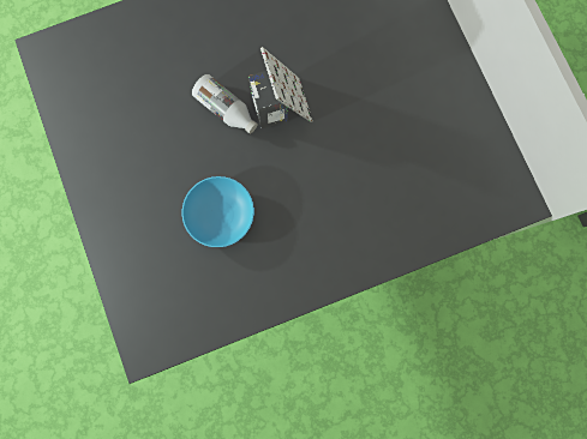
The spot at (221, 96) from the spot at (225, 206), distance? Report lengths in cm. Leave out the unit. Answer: 26
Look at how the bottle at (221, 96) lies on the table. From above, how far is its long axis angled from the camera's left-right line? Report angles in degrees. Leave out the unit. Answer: 41
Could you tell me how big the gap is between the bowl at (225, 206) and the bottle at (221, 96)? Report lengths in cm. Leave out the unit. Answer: 12
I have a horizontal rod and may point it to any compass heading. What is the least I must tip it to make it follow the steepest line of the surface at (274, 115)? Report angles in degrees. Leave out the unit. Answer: 90
